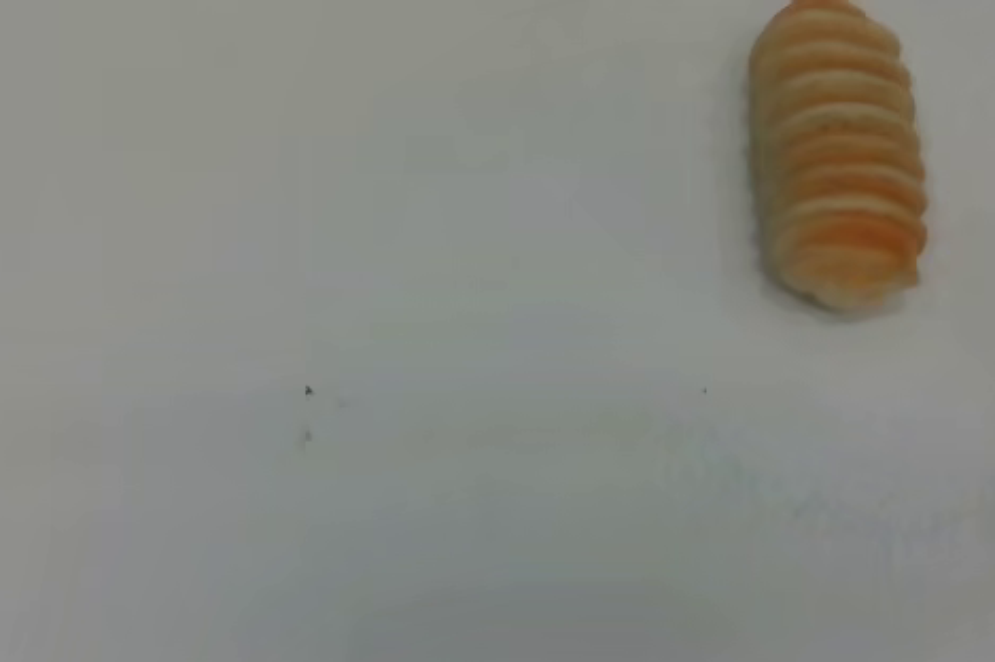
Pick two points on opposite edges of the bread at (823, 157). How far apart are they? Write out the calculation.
True size ≈ 6.7 cm
Endpoints: (749, 168), (919, 145)
Size in pixels = √((919 - 749)² + (168 - 145)²) = 172 px
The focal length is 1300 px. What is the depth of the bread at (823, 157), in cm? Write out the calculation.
Distance from the camera = focal length × true size / size in pixels = 1300 × 6.7 / 172 = 50.6 cm
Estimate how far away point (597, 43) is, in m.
0.586
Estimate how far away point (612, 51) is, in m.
0.584
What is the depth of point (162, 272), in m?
0.534
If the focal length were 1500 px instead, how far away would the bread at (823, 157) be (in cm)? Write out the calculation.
Distance from the camera = focal length × true size / size in pixels = 1500 × 6.7 / 172 = 58.4 cm
